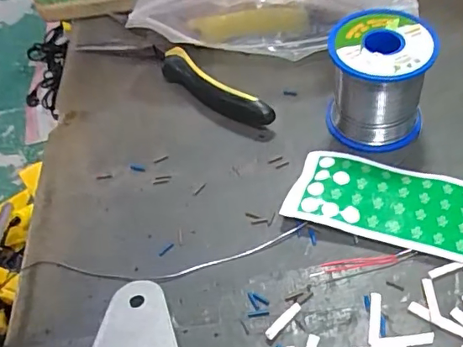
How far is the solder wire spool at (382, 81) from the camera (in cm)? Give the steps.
Endpoints: (381, 9), (381, 152)
Actual size ≈ 9.5 cm
Apparent size = 152 - 9 = 143 px
Focal length ≈ 500 px
Depth = focal length · actual size / apparent size = 500 · 9.5 / 143 = 33.2 cm
